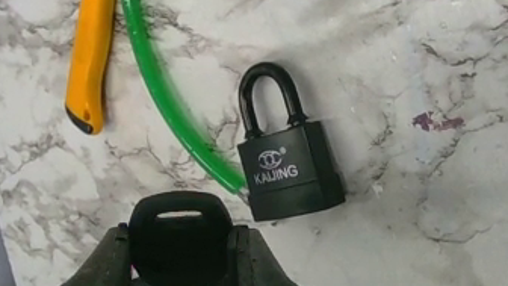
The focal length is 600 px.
If this image were mirrored top-to-bottom, would the black padlock seen at (294, 177) then be to the right or left of the yellow utility knife seen at (96, 14)?
=> right
False or true: from the camera, it is false that the yellow utility knife seen at (96, 14) is left of the black padlock seen at (294, 177)?
=> false
